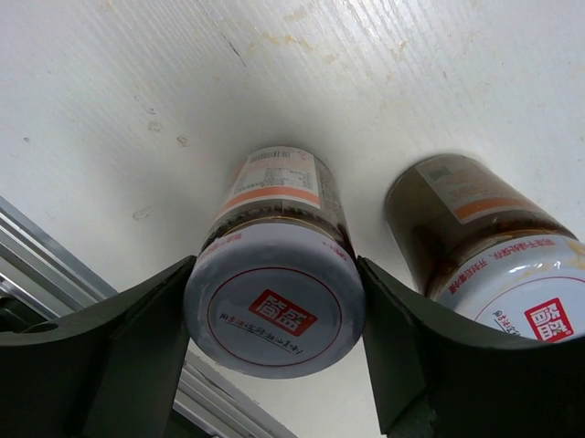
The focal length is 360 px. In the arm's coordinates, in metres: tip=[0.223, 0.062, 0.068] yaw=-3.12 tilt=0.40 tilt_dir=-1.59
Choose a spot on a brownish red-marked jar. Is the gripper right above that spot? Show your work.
Brownish red-marked jar: at (275, 301)
Spot straight below the gripper: (277, 264)
Offset right in the picture ≈ 0.000 m
Offset up in the picture ≈ 0.010 m (measured in the arm's xy plane; from this camera angle, the point appears below the landing spot)
Picture right, in the arm's axes = (cos(yaw), sin(yaw)) = (cos(-3.12), sin(-3.12)) = (-1.000, -0.022)
Picture up, in the arm's axes = (-sin(yaw), cos(yaw)) = (0.022, -1.000)
Move = offset right × picture right + offset up × picture up = 0.000 × (-1.000, -0.022) + 0.010 × (0.022, -1.000) = (0.000, -0.010) m
Target = tip + move = (0.223, 0.062) + (0.000, -0.010) = (0.223, 0.052) m
Length of the move = √(0.000² + (-0.010)²) = 0.010 m
Lined up (within 0.02 m)? 0.010 < 0.02, so yes
